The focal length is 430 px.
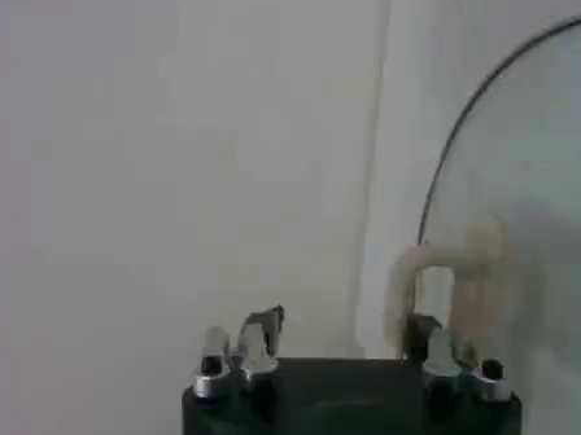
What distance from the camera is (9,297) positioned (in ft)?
1.883

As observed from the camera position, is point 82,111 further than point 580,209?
Yes

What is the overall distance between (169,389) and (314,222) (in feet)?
1.057

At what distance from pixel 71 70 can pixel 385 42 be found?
359 millimetres

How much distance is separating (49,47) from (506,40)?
47.4 cm

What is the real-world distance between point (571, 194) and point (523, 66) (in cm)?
7.9

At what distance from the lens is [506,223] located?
234mm

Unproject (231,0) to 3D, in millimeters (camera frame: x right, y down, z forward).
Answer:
(-66, -245, 483)

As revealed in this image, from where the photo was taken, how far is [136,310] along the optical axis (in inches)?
23.17

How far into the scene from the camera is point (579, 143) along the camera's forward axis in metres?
0.178

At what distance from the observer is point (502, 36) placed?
23.9cm

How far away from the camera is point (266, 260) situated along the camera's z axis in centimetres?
57.6

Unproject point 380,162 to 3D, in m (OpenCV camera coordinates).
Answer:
(0.105, -0.064, 0.492)

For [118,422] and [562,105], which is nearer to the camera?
[562,105]

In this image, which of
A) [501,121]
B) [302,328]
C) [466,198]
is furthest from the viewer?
[302,328]

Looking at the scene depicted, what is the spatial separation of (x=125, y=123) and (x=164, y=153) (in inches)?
2.16

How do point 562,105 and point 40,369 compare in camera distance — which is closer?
point 562,105

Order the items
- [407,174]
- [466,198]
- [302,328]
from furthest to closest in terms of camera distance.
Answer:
[302,328] > [407,174] > [466,198]

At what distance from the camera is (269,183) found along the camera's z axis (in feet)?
1.789

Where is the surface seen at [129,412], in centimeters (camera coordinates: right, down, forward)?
(-23.2, 28.2, 63.4)

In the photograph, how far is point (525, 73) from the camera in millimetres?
216

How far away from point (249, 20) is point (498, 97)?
0.337m

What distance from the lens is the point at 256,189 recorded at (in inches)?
21.54
